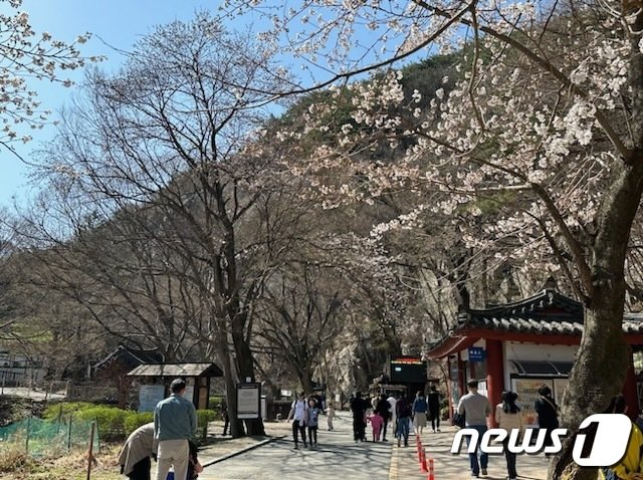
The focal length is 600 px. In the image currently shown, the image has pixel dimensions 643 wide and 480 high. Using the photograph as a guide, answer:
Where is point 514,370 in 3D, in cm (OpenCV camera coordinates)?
(507, 341, 1577)

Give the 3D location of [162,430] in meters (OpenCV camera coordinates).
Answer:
(-1.96, 2.34, 7.40)

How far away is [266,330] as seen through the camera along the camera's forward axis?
33844 millimetres

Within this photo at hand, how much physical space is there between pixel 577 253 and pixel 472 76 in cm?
212

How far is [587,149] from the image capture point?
11.9 meters

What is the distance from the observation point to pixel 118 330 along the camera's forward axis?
31062 millimetres

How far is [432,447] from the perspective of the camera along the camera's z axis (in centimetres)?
1599

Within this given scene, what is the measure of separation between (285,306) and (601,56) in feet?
89.4

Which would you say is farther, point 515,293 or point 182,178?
point 515,293

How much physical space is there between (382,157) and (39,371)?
1498 inches

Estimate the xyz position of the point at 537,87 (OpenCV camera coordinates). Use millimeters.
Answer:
(3863, -2728, 10773)

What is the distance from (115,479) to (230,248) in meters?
10.5

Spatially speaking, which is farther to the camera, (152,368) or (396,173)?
(152,368)

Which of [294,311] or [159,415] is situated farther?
[294,311]

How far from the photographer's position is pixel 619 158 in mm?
6559

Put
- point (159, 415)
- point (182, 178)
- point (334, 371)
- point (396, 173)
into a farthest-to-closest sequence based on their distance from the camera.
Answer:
point (334, 371) → point (182, 178) → point (396, 173) → point (159, 415)

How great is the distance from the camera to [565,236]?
20.9ft

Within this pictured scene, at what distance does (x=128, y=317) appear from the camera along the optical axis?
29219mm

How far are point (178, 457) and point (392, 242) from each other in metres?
21.4

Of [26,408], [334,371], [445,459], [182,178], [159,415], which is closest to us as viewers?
[159,415]

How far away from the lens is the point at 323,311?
37188 millimetres

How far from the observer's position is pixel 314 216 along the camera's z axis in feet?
68.0

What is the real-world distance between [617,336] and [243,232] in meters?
18.7
